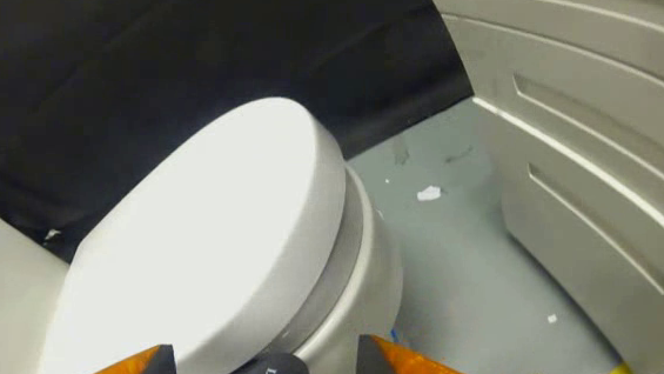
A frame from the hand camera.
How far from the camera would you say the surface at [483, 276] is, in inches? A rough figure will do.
About 26in.
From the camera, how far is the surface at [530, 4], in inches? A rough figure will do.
About 9in.
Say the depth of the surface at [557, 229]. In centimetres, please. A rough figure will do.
About 43cm.
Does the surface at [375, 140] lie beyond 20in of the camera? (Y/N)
Y.
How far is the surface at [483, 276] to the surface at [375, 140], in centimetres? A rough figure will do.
About 60cm.
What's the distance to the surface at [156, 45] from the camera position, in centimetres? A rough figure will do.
About 80cm.
